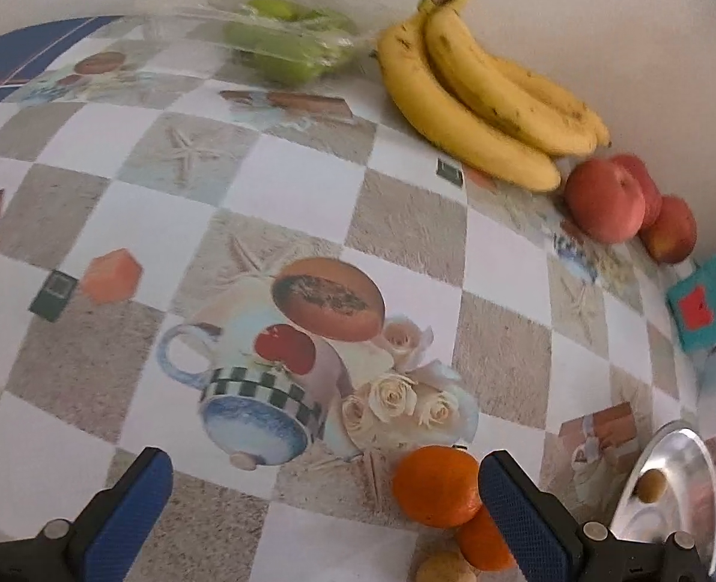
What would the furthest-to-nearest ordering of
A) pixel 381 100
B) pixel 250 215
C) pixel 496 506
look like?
1. pixel 381 100
2. pixel 250 215
3. pixel 496 506

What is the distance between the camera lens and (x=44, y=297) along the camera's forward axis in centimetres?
12.6

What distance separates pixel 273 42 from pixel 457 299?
0.20m

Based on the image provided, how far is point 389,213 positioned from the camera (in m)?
0.20

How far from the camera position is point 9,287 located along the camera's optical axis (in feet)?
0.40

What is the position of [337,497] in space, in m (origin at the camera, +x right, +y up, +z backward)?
(-0.007, -0.081, -0.129)

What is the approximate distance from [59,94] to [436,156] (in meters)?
0.29

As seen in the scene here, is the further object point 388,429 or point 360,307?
point 360,307

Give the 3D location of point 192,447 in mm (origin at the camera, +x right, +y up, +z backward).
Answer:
(-63, -59, -122)

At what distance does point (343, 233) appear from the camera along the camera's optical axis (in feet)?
0.61

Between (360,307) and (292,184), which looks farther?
(292,184)

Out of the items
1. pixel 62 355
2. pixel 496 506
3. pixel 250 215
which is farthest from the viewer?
pixel 250 215

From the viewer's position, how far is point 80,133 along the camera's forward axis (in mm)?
167

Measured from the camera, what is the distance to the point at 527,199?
10.19 inches

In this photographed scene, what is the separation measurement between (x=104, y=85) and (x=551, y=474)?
38.6 centimetres

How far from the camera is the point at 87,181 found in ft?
0.51

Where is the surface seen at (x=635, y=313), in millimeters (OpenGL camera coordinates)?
(235, -9, -248)

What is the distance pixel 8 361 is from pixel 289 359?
134 millimetres

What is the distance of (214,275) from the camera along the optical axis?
0.513ft

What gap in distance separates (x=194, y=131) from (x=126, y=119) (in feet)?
0.17

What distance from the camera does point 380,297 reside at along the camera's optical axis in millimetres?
175

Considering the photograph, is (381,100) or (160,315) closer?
(160,315)

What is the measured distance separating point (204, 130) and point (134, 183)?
0.177 feet
